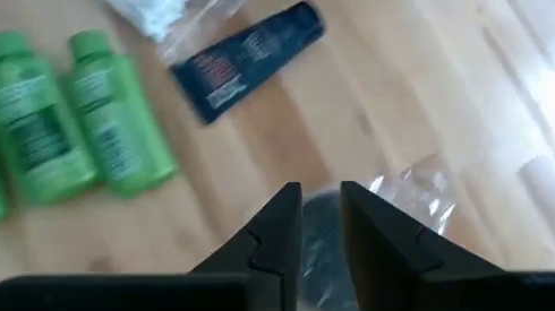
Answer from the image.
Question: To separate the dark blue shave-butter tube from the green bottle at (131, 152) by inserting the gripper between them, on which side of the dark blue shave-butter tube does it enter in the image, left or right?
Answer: Left.

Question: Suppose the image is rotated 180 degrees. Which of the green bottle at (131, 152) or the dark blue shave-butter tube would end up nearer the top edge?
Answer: The green bottle.

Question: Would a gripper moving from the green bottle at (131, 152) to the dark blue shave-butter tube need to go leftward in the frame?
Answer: No.

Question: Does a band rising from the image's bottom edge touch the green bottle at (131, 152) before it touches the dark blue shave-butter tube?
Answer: Yes.

